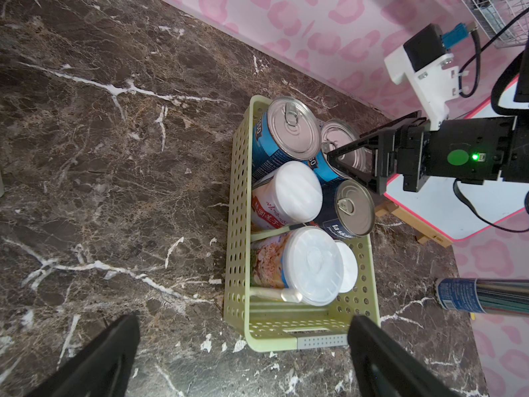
1. The basket located at (237, 208): still ahead of the fingertips after they advance 37 centimetres in the direction they face?
1: No
2: Yes
1
2. Please report the left/right offset of the basket located at (237, 208) from the gripper. (Unit: cm)
0.7 centimetres to the left
